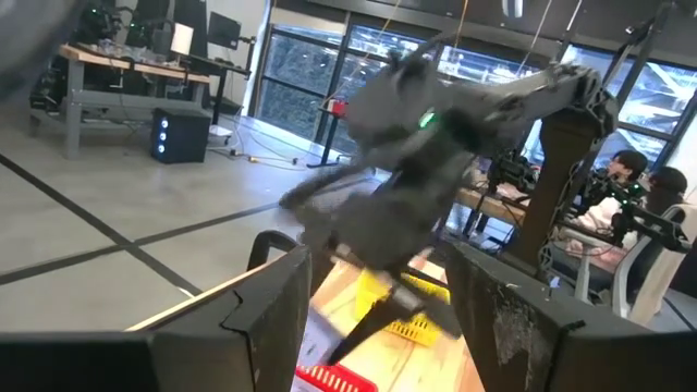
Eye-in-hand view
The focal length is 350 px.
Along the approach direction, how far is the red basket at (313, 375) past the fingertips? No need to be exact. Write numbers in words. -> Twenty centimetres
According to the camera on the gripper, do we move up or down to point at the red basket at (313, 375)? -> Down
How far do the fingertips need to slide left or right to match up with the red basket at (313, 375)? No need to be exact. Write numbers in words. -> Five centimetres to the left
